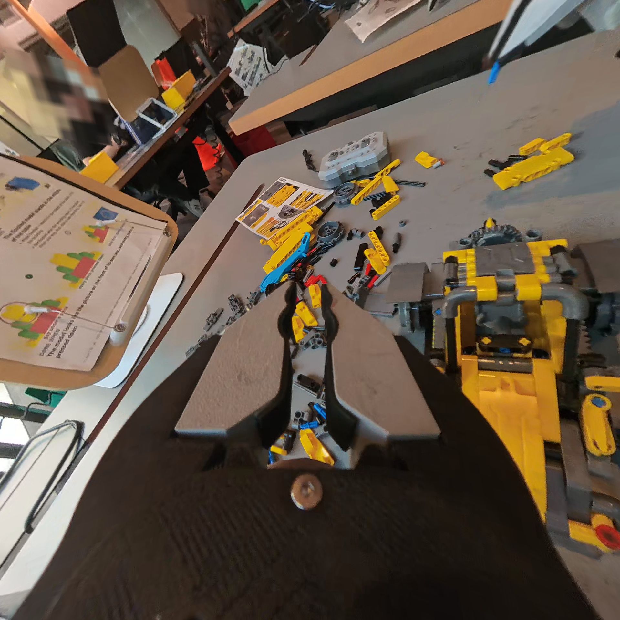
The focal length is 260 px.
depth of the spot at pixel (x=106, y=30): 125 centimeters
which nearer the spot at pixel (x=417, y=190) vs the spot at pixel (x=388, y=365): the spot at pixel (x=388, y=365)
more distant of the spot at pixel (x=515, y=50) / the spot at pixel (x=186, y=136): the spot at pixel (x=186, y=136)
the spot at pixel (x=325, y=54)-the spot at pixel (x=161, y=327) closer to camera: the spot at pixel (x=161, y=327)
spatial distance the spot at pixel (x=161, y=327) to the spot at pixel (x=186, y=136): 178 centimeters
